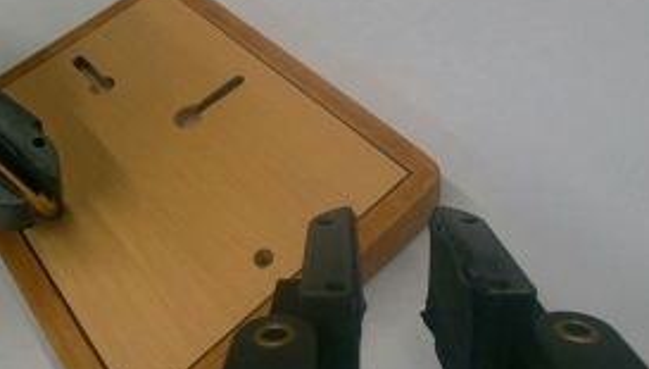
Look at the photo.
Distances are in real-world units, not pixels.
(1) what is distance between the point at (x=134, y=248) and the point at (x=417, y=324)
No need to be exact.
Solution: Straight line: 9 cm.
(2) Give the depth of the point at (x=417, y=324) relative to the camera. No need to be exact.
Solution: Approximately 16 cm.
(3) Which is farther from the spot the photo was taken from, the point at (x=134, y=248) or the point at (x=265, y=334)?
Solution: It's the point at (x=134, y=248).
